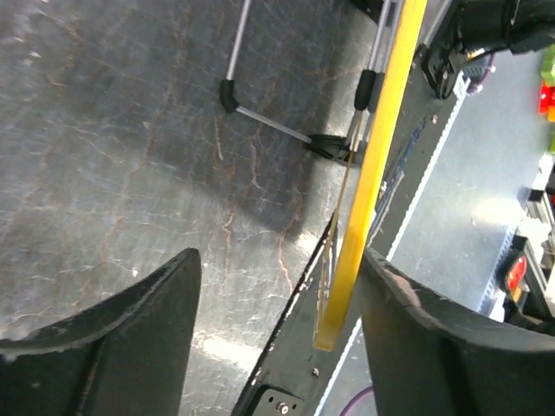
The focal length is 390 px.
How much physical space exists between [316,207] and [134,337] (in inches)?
12.59

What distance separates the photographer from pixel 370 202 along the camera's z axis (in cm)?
11.4

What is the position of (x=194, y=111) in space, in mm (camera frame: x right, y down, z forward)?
(-63, -73, 293)

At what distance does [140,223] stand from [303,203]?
16.2 cm

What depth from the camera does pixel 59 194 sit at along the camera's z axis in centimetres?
24.4

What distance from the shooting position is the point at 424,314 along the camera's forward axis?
0.083 m

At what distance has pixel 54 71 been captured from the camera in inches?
9.09

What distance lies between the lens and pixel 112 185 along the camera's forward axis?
0.263m

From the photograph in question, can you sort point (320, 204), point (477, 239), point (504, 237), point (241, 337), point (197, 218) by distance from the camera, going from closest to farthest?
point (197, 218)
point (241, 337)
point (320, 204)
point (477, 239)
point (504, 237)

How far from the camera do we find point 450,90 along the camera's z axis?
51.6 cm

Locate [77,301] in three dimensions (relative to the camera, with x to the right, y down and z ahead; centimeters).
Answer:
(-13.4, 6.2, 26.1)

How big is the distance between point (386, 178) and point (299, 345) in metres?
0.217

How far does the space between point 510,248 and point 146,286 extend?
33.40 inches

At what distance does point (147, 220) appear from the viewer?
0.283m

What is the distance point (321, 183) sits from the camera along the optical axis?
39.5 cm

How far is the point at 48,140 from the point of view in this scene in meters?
0.235

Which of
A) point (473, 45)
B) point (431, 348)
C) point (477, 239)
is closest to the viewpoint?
point (431, 348)

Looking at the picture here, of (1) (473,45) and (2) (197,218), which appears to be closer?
(2) (197,218)

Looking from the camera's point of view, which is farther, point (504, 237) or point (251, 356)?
point (504, 237)

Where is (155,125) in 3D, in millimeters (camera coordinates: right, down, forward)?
(-86, -58, 276)

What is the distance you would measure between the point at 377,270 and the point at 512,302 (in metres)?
0.864

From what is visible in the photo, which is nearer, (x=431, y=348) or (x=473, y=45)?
(x=431, y=348)

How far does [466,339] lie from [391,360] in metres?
0.040
